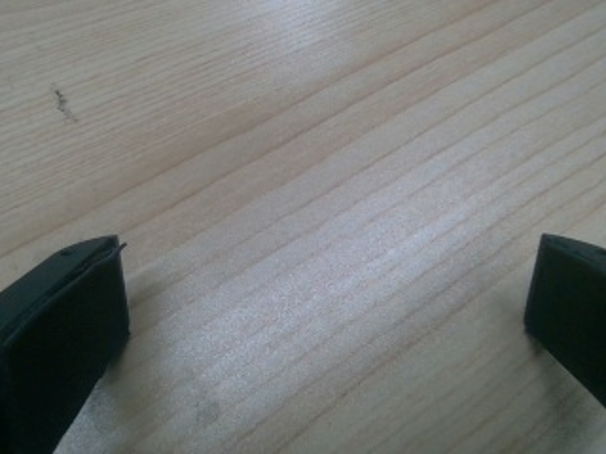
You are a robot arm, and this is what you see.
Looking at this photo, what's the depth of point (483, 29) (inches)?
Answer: about 5.7 inches
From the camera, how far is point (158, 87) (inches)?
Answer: about 5.0 inches
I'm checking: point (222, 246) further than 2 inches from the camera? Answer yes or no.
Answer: yes
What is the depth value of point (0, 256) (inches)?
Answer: about 4.0 inches
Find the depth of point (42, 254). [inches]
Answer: about 4.0 inches
